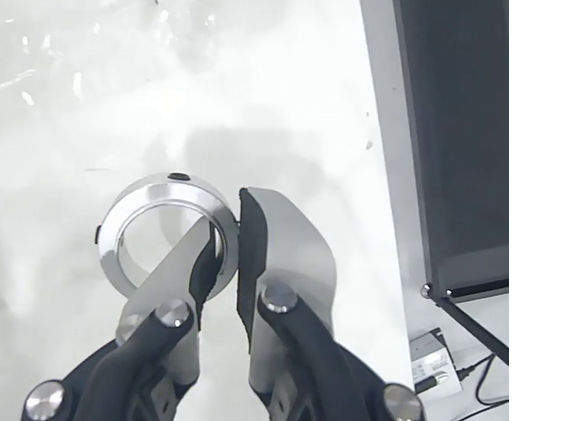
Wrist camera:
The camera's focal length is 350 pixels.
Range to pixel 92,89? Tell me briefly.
Somewhere near 16.6 centimeters.

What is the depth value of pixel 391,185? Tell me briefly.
Somewhere near 79.5 centimeters.

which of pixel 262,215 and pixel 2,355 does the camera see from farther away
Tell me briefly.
Probably pixel 2,355.

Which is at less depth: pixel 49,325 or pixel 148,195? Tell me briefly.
Pixel 148,195 is nearer the lens.

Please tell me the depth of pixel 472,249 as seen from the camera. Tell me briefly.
I'd estimate 77.8 centimeters.

